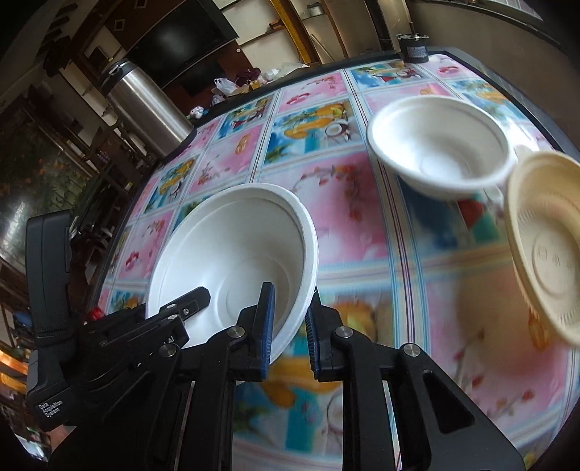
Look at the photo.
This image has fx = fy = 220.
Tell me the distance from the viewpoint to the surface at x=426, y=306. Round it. I'd estimate 12 cm.
